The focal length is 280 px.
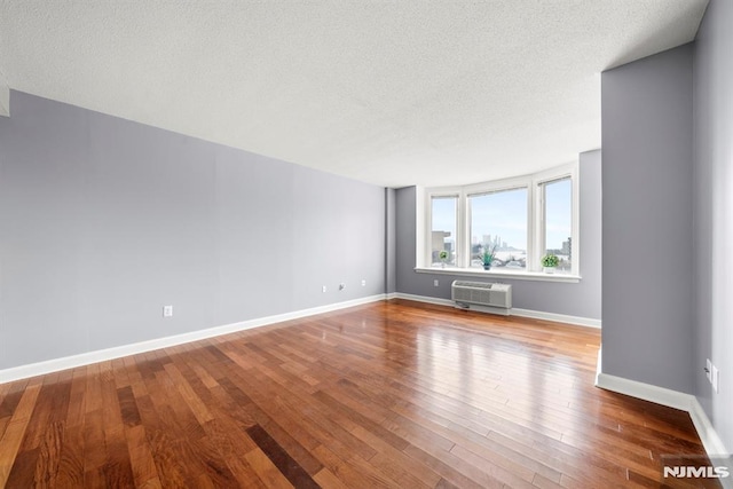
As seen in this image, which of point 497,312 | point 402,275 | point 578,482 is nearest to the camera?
point 578,482

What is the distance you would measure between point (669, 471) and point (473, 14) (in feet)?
8.55

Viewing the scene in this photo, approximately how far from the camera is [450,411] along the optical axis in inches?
74.9

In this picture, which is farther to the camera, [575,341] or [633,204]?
[575,341]

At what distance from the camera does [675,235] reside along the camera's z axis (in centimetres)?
188

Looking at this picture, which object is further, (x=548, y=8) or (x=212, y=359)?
(x=212, y=359)

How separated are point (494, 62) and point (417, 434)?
256 centimetres

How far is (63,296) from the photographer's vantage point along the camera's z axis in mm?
2613

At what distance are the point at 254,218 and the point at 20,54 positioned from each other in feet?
7.91

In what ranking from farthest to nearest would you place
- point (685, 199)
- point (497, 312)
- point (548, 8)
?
point (497, 312)
point (685, 199)
point (548, 8)

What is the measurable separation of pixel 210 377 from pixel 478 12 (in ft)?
11.0

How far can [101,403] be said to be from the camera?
2.03 m

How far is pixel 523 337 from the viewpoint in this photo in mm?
3475

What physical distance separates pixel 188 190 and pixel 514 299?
16.8 ft

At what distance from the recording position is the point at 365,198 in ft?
19.0

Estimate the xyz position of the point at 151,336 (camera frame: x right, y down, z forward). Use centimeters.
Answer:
(-241, 103, 310)

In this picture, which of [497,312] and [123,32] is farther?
[497,312]

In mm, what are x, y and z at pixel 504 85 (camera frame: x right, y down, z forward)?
(1136, -1310, 2273)

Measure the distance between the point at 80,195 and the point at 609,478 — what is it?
14.9 ft

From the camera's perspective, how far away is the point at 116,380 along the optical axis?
2.39 meters

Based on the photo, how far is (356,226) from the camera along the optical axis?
5.60 meters

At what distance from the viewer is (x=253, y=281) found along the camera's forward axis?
13.0ft

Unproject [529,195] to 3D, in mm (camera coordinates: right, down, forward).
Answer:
(2928, -884, 4957)
